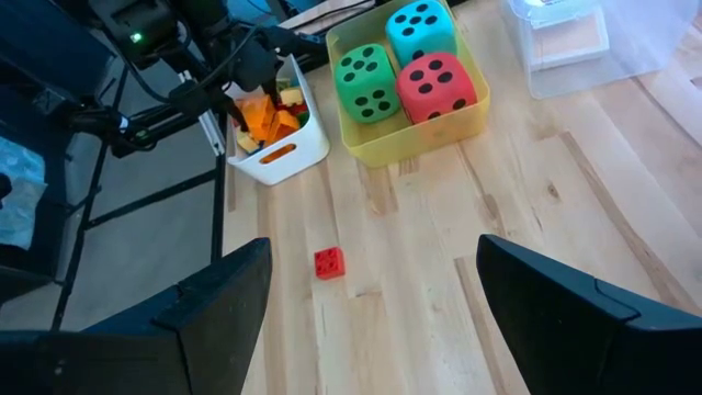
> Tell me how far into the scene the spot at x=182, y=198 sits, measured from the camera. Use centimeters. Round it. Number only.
192
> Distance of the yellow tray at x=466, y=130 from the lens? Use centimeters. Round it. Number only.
45
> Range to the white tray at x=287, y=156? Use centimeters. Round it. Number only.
51
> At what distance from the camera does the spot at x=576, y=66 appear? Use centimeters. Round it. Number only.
45
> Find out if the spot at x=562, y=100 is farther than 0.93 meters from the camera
No.
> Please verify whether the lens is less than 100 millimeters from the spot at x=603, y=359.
Yes.
